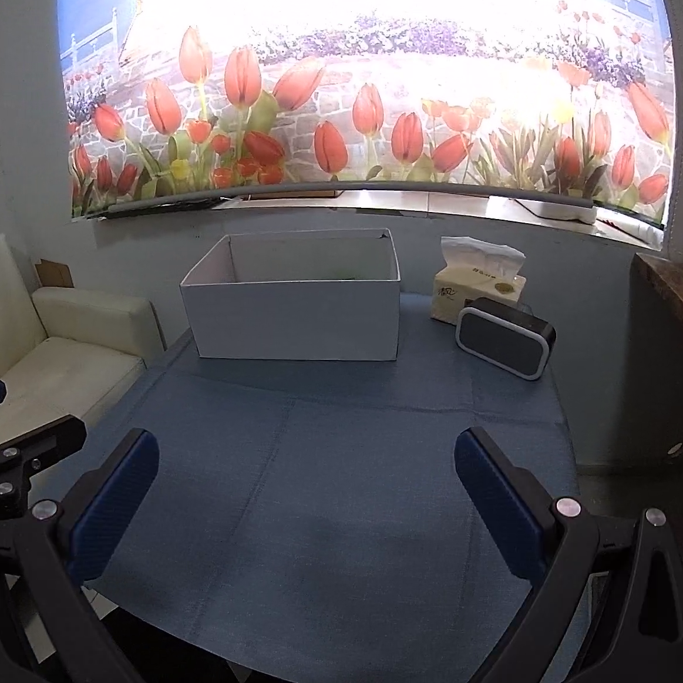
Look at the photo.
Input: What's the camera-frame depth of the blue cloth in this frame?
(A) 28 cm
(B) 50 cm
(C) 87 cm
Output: (A) 28 cm
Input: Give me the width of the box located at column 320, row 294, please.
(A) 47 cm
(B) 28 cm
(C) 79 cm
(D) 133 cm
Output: (B) 28 cm
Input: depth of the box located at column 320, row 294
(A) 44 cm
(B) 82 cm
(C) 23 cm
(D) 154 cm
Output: (A) 44 cm
